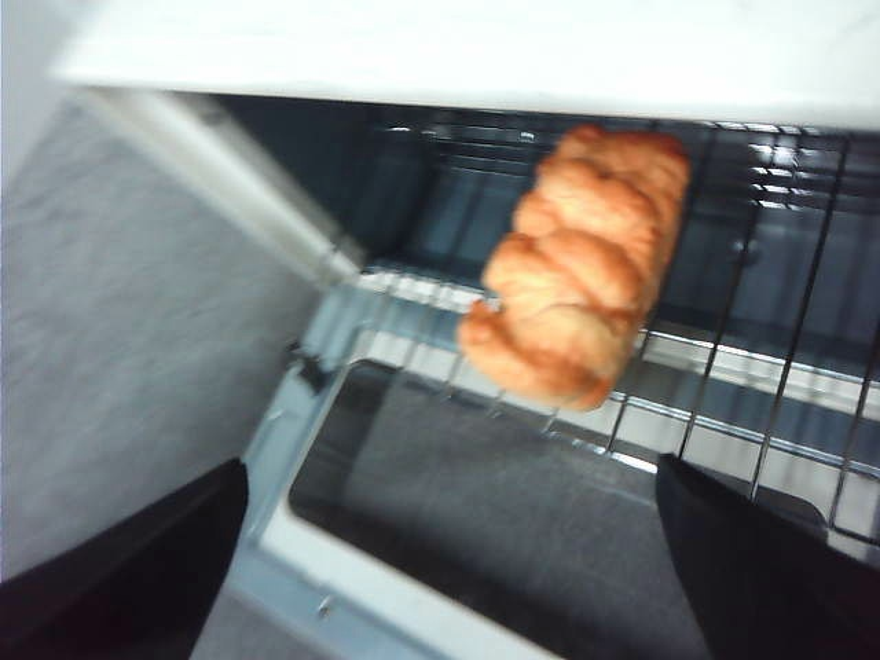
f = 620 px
In this camera frame, is the bread at (585,261) above or below where the gripper is pointing, i.e. should it move up or down? up
Going 0.16 metres along the direction the fingers point: short of the bread at (585,261) still? Yes or no? no
